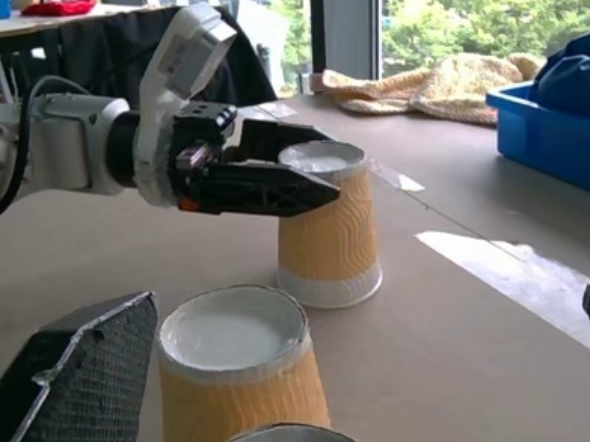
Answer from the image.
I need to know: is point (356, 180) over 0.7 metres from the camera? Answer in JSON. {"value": false}
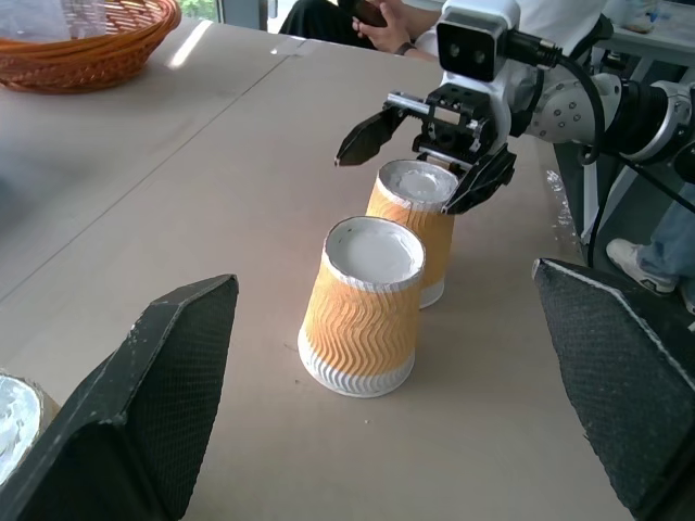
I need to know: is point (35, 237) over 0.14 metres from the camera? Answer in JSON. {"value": true}
